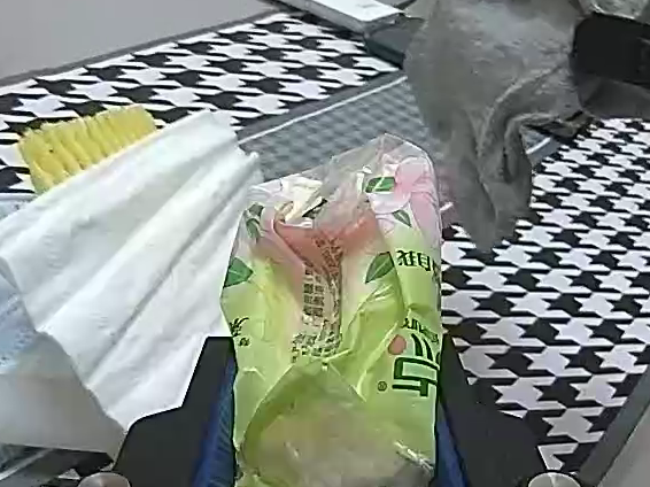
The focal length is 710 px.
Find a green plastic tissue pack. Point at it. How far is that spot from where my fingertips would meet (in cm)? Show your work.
Where the fingertips would meet: pixel (324, 358), depth ≈ 13.1 cm
Green plastic tissue pack: pixel (330, 294), depth ≈ 11.6 cm
Ahead = object depth - fingertip depth = 11.6 - 13.1 = -1.5 cm
Right of the fingertips ≈ 0.1 cm
Down from the fingertips ≈ -1.5 cm
Distance = sqrt(ahead^2 + right^2 + down^2) = sqrt((-1.5)^2 + 0.1^2 + (-1.5)^2) = 2.1 cm
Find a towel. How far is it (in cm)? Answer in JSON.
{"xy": [489, 55], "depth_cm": 21.9}
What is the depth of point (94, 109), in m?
0.382
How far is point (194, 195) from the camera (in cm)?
24.0
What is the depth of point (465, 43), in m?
0.226
